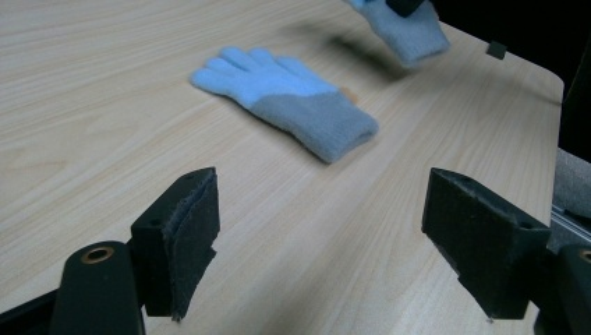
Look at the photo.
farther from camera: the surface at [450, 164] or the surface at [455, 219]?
surface at [450, 164]

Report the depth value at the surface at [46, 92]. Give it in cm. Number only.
18.5

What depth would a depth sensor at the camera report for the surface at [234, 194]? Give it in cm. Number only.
16.3

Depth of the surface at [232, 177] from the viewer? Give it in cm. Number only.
17.0

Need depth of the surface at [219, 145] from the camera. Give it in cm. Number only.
18.4

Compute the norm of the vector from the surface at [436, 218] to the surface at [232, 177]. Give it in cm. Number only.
11.2

